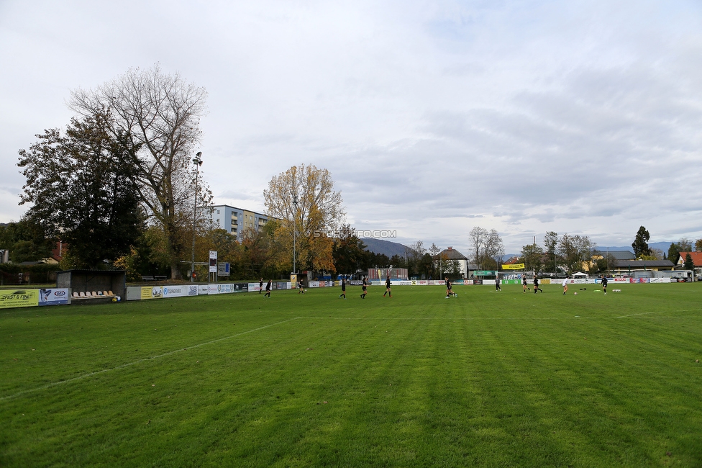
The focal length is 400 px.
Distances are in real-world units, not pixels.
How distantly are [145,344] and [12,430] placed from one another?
6.61 m

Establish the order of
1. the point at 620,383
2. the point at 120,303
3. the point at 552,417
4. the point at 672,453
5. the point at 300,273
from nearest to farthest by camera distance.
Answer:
the point at 672,453 → the point at 552,417 → the point at 620,383 → the point at 120,303 → the point at 300,273

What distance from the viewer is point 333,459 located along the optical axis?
173 inches

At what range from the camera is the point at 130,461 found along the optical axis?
14.2 ft

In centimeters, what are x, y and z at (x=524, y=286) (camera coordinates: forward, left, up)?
(4088, -1784, -536)

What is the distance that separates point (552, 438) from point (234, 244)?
7496 centimetres

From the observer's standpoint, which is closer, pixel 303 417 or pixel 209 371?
pixel 303 417

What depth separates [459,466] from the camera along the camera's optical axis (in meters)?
4.20

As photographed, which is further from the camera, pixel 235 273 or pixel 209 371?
pixel 235 273

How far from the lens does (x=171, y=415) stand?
18.8 ft

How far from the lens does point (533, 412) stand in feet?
18.9

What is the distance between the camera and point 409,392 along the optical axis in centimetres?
671

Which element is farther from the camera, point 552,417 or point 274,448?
point 552,417

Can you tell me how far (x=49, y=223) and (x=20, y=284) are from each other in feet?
63.7

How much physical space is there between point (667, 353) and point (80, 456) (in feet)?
39.0

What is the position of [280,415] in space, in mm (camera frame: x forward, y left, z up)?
(5672, 1010, -2588)

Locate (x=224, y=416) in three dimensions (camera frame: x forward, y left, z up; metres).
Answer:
(5.66, 1.81, -2.60)

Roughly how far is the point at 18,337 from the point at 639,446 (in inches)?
647

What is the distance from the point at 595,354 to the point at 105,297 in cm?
3084

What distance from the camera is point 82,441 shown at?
16.0 feet

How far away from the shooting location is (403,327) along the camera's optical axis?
587 inches

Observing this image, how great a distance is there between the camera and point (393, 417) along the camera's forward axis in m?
5.61

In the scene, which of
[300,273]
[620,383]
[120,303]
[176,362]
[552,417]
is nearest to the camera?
[552,417]
